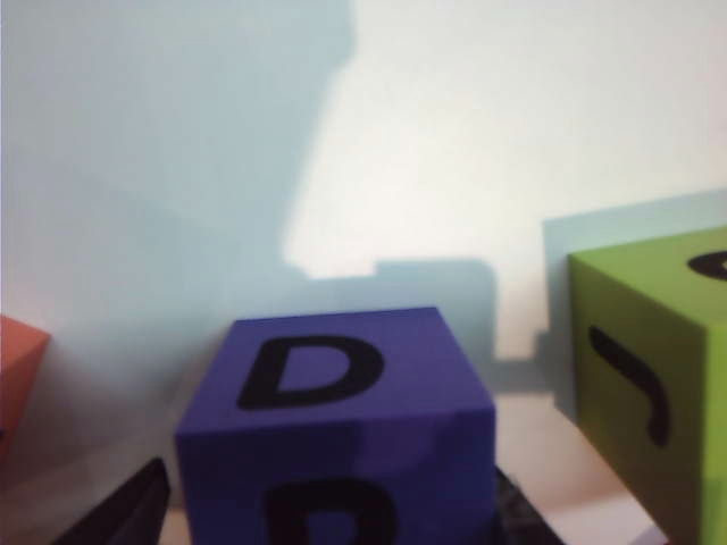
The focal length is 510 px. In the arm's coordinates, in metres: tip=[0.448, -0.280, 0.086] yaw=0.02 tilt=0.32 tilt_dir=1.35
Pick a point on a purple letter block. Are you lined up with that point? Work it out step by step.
Purple letter block: pixel (331, 397)
Spot straight below the gripper: (322, 480)
Error right in the picture ≈ 0.001 m
Error up in the picture ≈ 0.018 m
Picture right, in the arm's axes = (cos(yaw), sin(yaw)) = (cos(0.02), sin(0.02)) = (1.000, 0.020)
Picture up, in the arm's axes = (-sin(yaw), cos(yaw)) = (-0.020, 1.000)
Move = error right × picture right + error up × picture up = 0.001 × (1.000, 0.020) + 0.018 × (-0.020, 1.000) = (0.001, 0.018) m
Goal = tip + move = (0.448, -0.280) + (0.001, 0.018) = (0.449, -0.262) m
Distance to move = √(0.001² + 0.018²) = 0.018 m
Lined up (within 0.02 m)? 0.018 < 0.02, so yes
